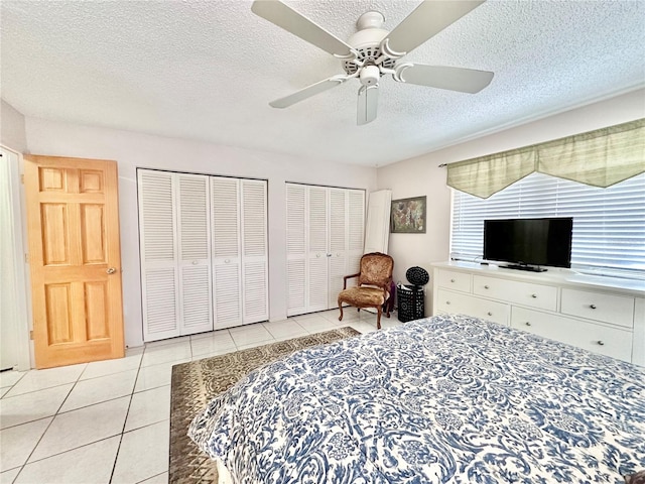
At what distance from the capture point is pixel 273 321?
12.3ft

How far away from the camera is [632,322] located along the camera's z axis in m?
1.79

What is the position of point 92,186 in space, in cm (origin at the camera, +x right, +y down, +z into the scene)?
(-234, -57, 263)

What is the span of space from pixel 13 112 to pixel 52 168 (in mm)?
504

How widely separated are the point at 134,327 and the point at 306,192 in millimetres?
2772

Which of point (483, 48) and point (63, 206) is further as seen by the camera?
point (63, 206)

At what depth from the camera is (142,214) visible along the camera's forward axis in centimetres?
296

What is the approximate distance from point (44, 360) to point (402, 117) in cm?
418

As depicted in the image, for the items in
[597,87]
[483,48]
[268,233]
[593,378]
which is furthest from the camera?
[268,233]

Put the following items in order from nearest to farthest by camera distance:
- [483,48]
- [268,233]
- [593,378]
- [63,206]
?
[593,378]
[483,48]
[63,206]
[268,233]

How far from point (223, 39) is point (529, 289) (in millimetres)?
2996

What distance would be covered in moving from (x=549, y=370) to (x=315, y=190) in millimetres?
3381

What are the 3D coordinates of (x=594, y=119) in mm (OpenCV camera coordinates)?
(2361, -1065, 2250)

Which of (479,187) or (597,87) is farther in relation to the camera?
(479,187)

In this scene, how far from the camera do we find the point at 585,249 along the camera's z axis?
2354mm

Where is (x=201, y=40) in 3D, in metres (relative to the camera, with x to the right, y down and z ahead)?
(-0.69, -1.15, 1.48)

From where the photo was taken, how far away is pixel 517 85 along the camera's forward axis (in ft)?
6.48

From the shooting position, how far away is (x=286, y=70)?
1.75 m

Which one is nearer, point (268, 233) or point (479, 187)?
point (479, 187)

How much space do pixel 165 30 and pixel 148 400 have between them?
2548mm

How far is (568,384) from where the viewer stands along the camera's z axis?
1063mm

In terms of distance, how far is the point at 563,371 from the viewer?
1.16 metres

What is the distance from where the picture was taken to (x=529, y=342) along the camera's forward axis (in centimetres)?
147
